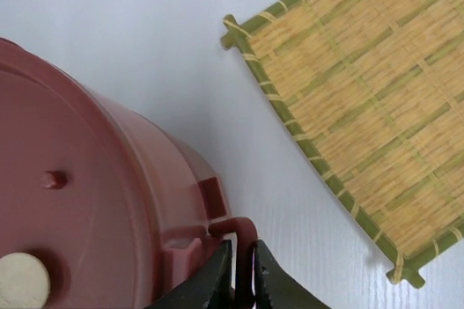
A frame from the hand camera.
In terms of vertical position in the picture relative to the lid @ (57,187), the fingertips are further down.
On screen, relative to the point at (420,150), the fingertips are lower.
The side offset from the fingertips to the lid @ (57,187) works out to 0.057 meters to the left.
